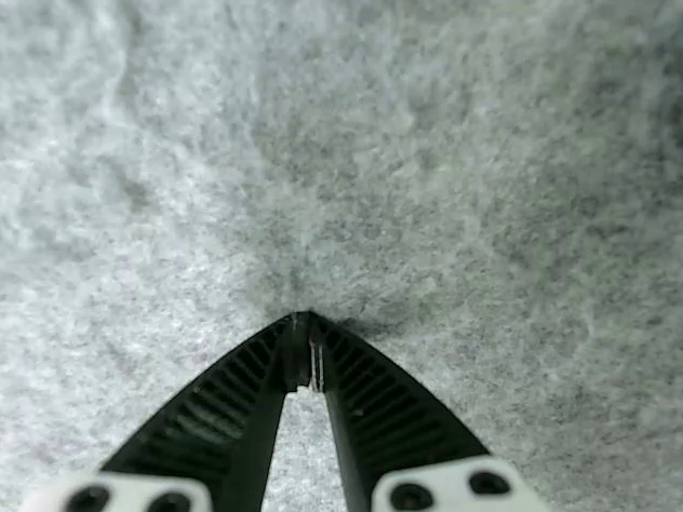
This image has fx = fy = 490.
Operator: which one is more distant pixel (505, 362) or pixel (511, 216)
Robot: pixel (505, 362)
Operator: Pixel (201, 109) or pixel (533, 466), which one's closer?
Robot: pixel (201, 109)
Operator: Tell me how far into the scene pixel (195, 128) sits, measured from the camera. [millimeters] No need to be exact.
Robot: 113 mm
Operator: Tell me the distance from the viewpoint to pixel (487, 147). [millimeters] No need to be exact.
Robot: 114 mm
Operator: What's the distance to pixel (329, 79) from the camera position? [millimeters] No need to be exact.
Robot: 108 mm
